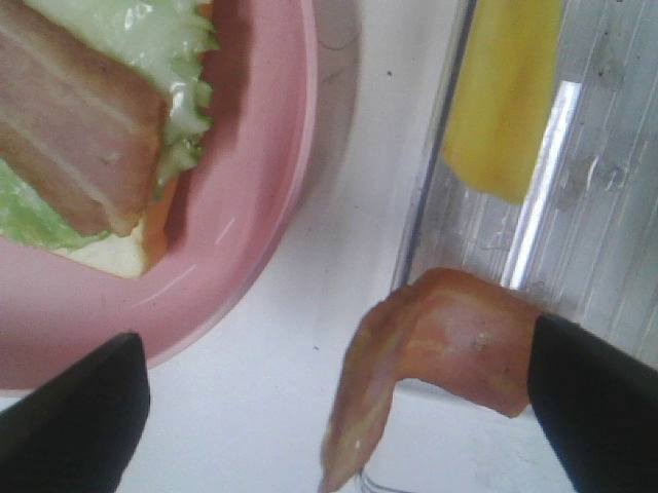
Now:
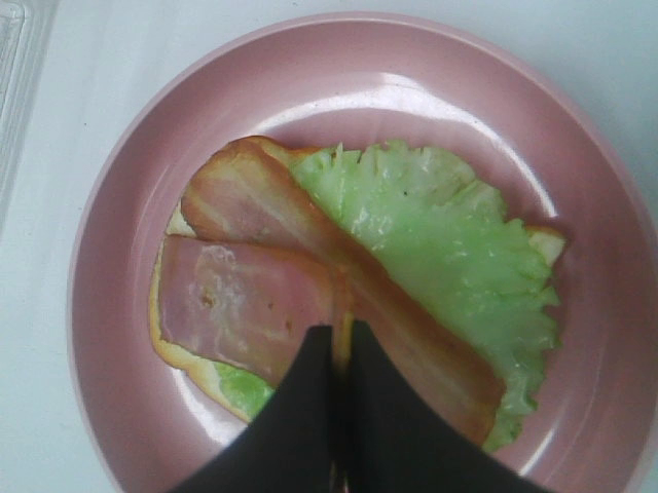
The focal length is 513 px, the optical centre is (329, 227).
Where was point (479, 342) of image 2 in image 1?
[133, 59]
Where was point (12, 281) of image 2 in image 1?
out of view
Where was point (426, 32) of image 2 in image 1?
out of view
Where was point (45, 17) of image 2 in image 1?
out of view
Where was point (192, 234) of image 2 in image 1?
out of view
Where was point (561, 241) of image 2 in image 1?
out of view
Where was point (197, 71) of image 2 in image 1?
out of view
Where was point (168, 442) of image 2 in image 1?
out of view
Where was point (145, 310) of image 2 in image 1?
out of view
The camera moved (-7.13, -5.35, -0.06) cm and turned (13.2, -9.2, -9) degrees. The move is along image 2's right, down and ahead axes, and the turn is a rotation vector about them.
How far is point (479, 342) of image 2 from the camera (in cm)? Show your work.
Match in image 1: (133, 59)
Lens distortion: small
With the camera's turn undone = (133, 59) rotated by (-13.2, 9.2, 9) degrees = (247, 167)
Disparity in x = 247 - 479 = -232 px
Pixels from centre = 247 - 329 = -82 px
Depth = (focal length × move right - pixels from centre × move ahead) / disparity = (513 × (-7.13) - (-82) × (-0.06)) / (-232) = (-3657.69 - 4.92) / (-232) = -3662.61 / (-232) = 15.8 cm
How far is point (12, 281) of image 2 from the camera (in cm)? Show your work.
Match in image 1: out of view, so can't triangulate
Estimated depth ≈ 24.7 cm
